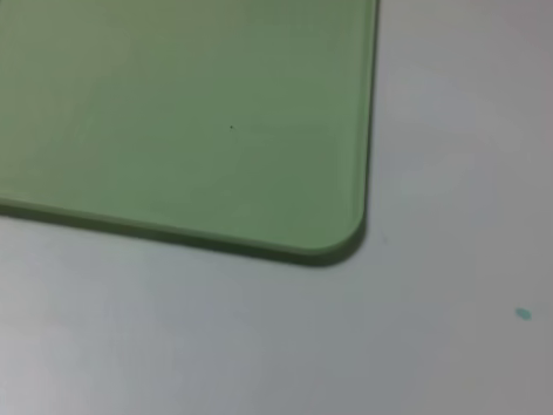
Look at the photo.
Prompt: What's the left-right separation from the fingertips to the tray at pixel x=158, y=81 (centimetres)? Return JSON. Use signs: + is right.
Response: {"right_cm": -6.5}

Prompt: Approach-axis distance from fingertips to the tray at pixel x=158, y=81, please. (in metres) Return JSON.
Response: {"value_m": 0.358}

